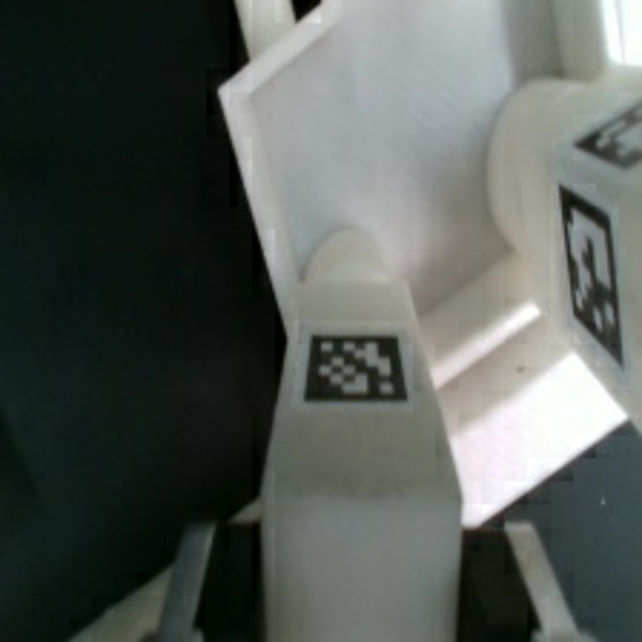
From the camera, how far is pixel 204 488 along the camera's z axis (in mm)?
174

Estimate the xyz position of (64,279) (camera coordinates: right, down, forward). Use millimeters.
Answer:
(-90, -7, 158)

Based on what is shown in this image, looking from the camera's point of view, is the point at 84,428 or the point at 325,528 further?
the point at 84,428

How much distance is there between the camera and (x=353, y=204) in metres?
0.154

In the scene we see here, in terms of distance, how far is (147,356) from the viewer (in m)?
0.164

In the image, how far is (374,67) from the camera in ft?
0.480

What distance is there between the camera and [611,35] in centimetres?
12.1

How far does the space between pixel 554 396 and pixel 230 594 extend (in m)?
0.110

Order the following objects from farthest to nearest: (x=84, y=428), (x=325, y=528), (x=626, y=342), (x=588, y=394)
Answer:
(x=84, y=428) → (x=588, y=394) → (x=626, y=342) → (x=325, y=528)

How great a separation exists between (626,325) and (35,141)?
16.9cm

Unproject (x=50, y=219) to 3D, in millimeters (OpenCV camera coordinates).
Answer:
(-93, -18, 154)

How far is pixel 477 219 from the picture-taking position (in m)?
0.156

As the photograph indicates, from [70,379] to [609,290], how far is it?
6.58 inches

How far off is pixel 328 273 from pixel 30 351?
108mm

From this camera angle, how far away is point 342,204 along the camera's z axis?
0.154 m

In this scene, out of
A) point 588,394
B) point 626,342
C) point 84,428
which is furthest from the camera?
point 84,428

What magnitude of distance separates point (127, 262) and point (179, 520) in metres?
0.059

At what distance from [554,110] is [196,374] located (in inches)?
4.91

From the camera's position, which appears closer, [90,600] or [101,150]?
[101,150]

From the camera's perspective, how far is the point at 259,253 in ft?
0.517

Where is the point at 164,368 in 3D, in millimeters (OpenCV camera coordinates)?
(-58, 11, 164)

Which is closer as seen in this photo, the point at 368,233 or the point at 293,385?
the point at 293,385

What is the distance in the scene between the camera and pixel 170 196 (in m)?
0.153
